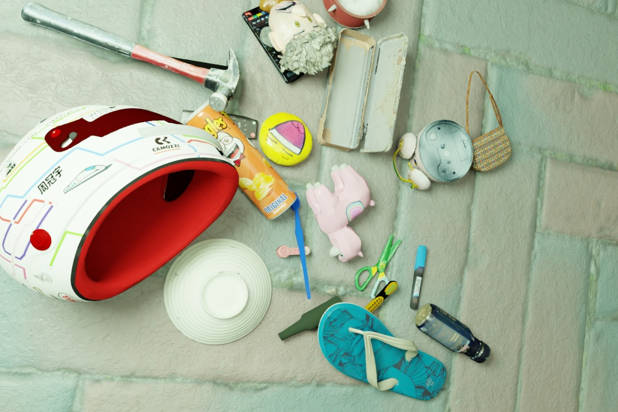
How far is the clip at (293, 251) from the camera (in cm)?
93.1
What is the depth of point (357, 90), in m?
0.91
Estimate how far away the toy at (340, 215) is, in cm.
95.1
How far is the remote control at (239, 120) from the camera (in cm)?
90.8
